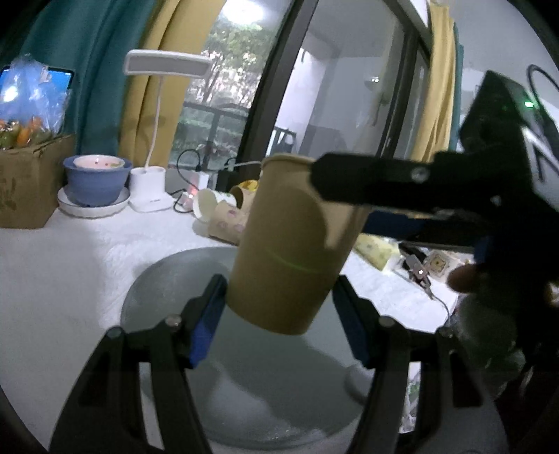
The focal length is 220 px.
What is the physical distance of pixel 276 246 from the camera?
0.298ft

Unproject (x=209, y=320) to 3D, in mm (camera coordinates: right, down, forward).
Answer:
(-32, 42, 88)

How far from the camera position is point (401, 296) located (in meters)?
0.384

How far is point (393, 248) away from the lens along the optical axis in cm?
45.6

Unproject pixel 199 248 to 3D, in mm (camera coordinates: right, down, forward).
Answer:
(-131, 33, 332)

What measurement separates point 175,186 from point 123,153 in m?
0.203

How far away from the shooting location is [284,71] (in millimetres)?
582

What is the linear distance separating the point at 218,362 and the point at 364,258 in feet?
1.434

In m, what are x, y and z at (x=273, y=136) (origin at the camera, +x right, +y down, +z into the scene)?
(-0.022, -0.350, 0.759)

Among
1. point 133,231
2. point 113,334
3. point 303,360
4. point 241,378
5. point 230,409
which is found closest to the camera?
point 113,334

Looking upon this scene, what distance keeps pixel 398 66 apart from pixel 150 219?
5.010ft

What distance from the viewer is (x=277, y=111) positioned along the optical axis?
2.118ft

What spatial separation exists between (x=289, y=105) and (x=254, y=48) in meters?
0.264

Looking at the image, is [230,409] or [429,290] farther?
[429,290]

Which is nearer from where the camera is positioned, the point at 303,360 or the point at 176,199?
the point at 303,360

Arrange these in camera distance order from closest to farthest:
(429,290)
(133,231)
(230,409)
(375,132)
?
(230,409) < (133,231) < (429,290) < (375,132)

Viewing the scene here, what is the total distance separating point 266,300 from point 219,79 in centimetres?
69.7

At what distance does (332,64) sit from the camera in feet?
2.269

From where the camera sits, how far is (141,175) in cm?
38.5

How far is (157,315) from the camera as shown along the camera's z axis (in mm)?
186

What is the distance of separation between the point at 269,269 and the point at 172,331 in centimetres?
4.9

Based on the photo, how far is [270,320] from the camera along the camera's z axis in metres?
0.096

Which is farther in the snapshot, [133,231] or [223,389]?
[133,231]
